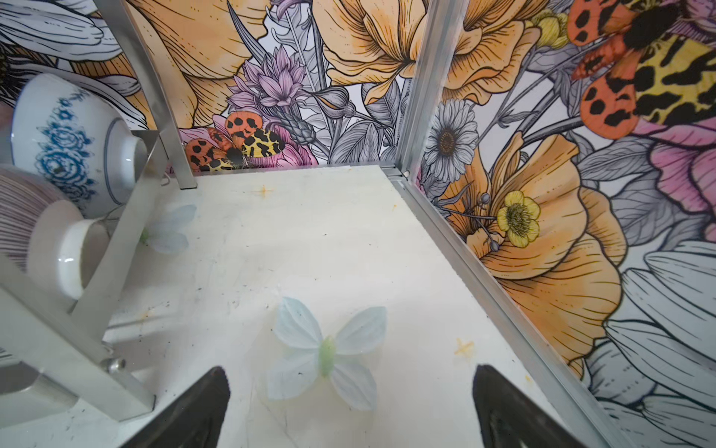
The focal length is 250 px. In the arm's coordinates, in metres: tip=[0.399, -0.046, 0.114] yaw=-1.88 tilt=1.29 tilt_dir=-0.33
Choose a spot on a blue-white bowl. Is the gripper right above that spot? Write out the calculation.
Blue-white bowl: at (65, 143)
Spot straight below the gripper: (333, 445)
Offset right in the image ≈ -0.212 m
Offset up in the image ≈ 0.150 m
Image right, in the arm's axes = (cos(yaw), sin(yaw)) = (cos(-1.88), sin(-1.88)) = (-0.304, -0.953)
Image up, in the arm's axes = (-sin(yaw), cos(yaw)) = (0.953, -0.304)
Move = offset right * image right + offset up * image up = -0.212 * (-0.304, -0.953) + 0.150 * (0.953, -0.304) = (0.207, 0.156) m
New position = tip + move = (0.399, -0.046) + (0.207, 0.156) = (0.606, 0.110) m
Distance to move = sqrt(0.207^2 + 0.156^2) = 0.259 m
Lined up (within 0.02 m)? 0.259 >= 0.02, so no
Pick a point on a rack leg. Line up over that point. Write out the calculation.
Rack leg: at (155, 116)
Spot straight below the gripper: (333, 445)
Offset right in the image ≈ -0.213 m
Offset up in the image ≈ 0.256 m
Image right, in the arm's axes = (cos(yaw), sin(yaw)) = (cos(-1.88), sin(-1.88)) = (-0.304, -0.953)
Image up, in the arm's axes = (-sin(yaw), cos(yaw)) = (0.953, -0.304)
Move = offset right * image right + offset up * image up = -0.213 * (-0.304, -0.953) + 0.256 * (0.953, -0.304) = (0.309, 0.125) m
New position = tip + move = (0.399, -0.046) + (0.309, 0.125) = (0.708, 0.079) m
Distance to move = sqrt(0.309^2 + 0.125^2) = 0.333 m
Already lined up (within 0.02 m)? 0.333 >= 0.02, so no
